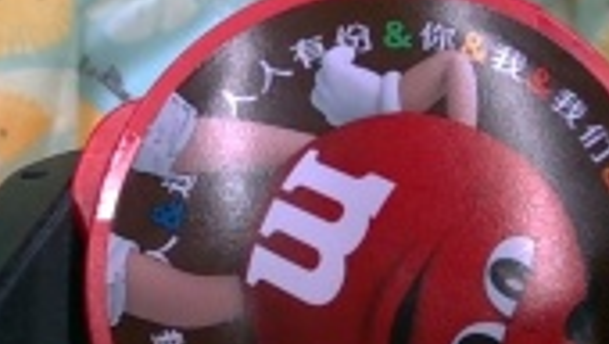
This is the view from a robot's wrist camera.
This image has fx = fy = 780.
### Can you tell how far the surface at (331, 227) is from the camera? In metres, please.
0.070 m.

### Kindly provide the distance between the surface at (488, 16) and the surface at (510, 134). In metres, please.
0.011 m.

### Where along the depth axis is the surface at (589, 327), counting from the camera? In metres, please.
0.073 m.

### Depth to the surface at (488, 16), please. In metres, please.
0.073 m.

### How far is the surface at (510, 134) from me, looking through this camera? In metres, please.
0.073 m.

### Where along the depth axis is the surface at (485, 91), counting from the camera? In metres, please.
0.073 m.

